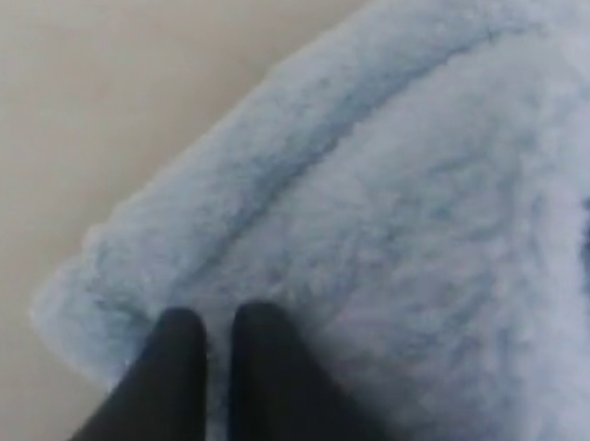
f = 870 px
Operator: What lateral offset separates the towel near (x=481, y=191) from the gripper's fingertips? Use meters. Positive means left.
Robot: -0.028
